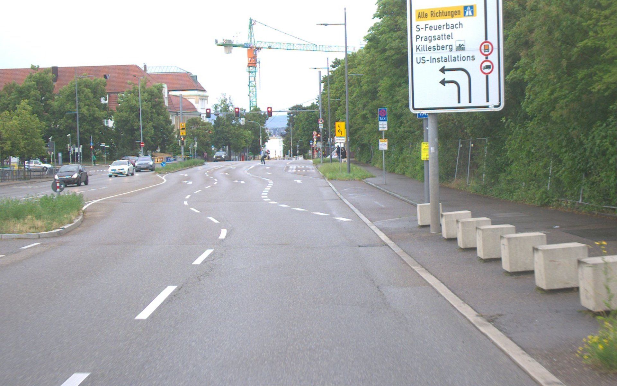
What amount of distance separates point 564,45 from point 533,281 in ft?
40.6

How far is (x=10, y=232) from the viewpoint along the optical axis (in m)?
22.8

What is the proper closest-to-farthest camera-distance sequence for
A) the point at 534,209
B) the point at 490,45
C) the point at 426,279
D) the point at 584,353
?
1. the point at 584,353
2. the point at 426,279
3. the point at 490,45
4. the point at 534,209

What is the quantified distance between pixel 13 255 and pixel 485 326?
33.3 ft

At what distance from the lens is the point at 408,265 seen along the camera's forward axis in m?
16.2

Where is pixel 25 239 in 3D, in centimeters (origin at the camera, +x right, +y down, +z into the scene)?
(-556, 99, 2175)

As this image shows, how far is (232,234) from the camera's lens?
22.8 meters

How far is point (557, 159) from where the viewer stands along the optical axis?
31204 mm

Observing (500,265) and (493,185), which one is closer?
(500,265)

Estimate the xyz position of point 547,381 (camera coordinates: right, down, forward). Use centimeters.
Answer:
(167, 132, 762)

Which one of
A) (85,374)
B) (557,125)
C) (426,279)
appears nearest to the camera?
(85,374)

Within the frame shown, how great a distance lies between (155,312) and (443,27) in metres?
12.0

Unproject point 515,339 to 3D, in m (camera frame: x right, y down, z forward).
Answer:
(1.76, 1.26, 9.27)

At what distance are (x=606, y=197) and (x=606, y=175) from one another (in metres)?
0.50

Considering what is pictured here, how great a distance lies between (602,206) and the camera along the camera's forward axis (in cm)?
2499

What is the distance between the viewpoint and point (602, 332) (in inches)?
362

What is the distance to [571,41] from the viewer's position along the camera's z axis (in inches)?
924

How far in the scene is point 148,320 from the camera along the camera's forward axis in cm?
1065

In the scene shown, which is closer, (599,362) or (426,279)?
(599,362)

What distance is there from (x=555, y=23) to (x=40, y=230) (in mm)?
11643

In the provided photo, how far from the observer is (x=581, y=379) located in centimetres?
767

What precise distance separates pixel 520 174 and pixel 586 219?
12.3 m

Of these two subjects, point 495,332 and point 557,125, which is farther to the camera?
point 557,125
